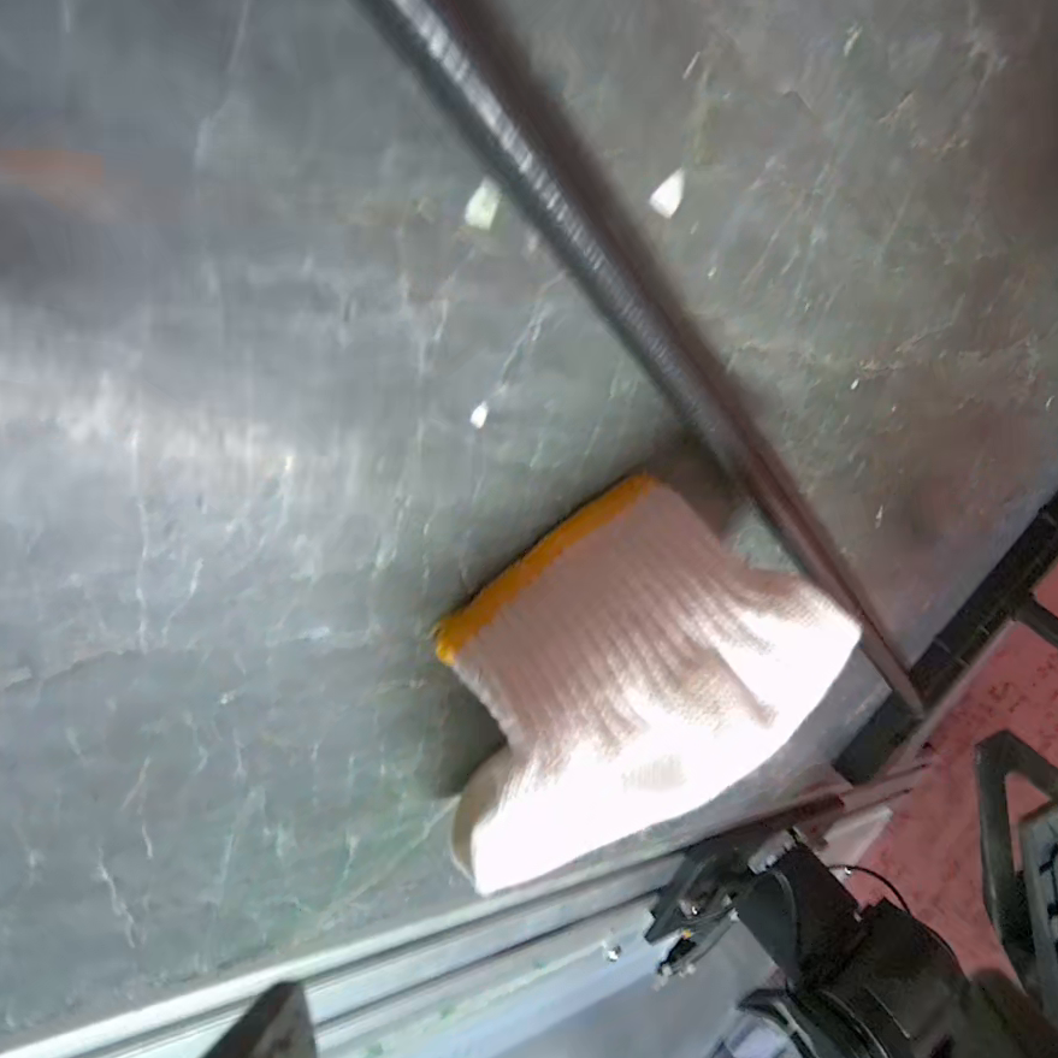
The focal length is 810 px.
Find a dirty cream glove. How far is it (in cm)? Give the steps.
Pixel: (646, 660)
Opposite edges: (458, 806), (756, 568)
Span in the image = √((756 − 458)² + (806 − 568)²) = 381 px
Actual span ≈ 9.9 cm
Depth = focal length × actual span ÷ span in the image = 810 × 9.9 ÷ 381 = 21.0 cm
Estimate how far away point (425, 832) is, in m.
0.265
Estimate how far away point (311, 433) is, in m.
0.157
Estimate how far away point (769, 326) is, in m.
0.233
